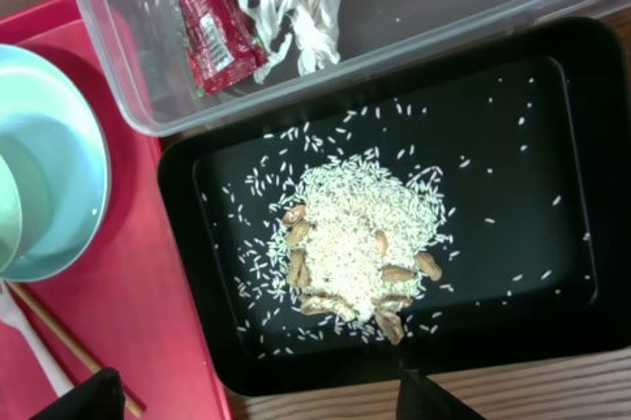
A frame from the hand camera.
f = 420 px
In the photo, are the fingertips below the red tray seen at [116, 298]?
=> yes
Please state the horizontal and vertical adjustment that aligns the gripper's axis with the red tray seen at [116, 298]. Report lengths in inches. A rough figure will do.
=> left 5 inches, down 5 inches
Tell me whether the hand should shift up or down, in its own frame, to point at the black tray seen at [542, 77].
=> up
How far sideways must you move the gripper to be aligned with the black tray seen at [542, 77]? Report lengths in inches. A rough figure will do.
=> right 7 inches
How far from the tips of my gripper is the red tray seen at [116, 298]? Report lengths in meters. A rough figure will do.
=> 0.29 meters
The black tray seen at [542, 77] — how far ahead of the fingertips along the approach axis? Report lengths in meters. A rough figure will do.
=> 0.20 meters
